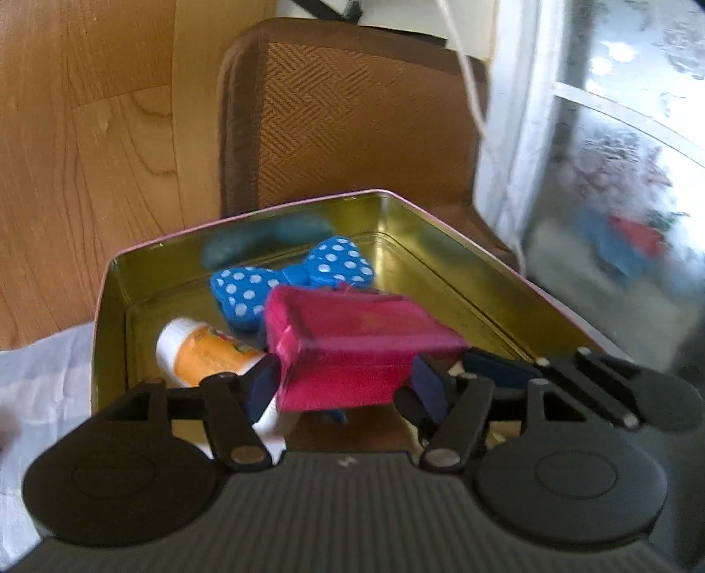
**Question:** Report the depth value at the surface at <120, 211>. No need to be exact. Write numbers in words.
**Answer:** Two hundred forty-eight millimetres.

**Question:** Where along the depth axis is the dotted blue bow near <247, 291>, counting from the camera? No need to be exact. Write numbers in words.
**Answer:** Two hundred ninety-three millimetres.

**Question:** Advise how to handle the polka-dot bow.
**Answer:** Pinch it gently at its middle so the loops aren't crushed.

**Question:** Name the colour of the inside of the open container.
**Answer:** Gold

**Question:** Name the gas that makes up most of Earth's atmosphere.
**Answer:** Nitrogen

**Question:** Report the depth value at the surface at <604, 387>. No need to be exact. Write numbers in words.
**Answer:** One hundred twenty-one millimetres.

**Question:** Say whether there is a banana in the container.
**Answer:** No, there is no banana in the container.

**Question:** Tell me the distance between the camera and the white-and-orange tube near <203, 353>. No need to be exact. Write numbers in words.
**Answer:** One hundred ninety-one millimetres.

